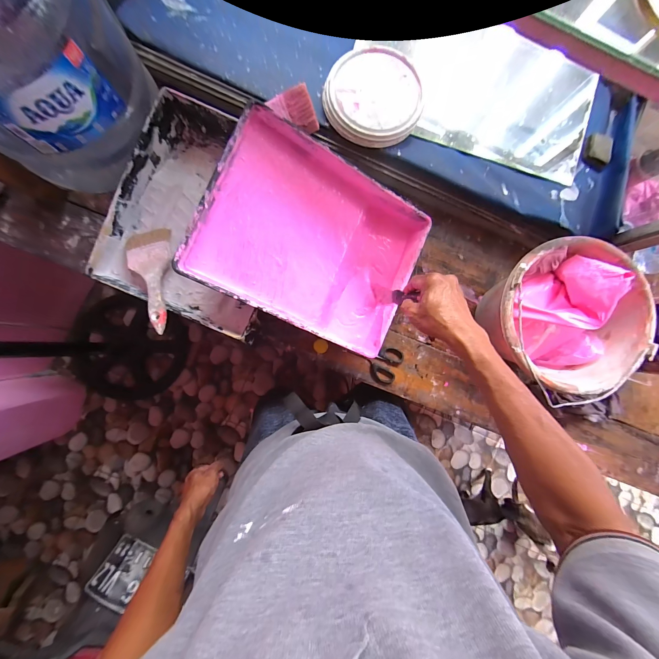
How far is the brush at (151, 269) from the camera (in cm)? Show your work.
Edge pixels: (155, 229), (158, 334)
Physical span across the view ≈ 17.9 cm
Apparent span = √((158 − 155)² + (334 − 229)²) = 105 px
Focal length ≈ 280 px
Distance from the camera = focal length × physical span ÷ apparent span = 280 × 17.9 ÷ 105 = 47.7 cm
